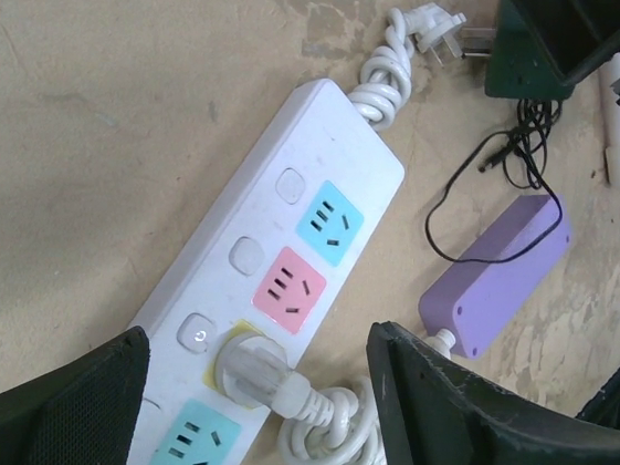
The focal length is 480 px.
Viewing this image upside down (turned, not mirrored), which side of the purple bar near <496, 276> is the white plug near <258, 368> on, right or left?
Right.
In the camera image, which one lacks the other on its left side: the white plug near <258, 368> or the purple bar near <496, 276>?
The white plug.
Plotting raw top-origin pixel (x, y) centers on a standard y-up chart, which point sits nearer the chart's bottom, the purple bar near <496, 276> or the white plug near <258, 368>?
The purple bar.
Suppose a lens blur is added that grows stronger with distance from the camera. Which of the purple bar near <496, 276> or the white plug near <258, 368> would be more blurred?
The purple bar.
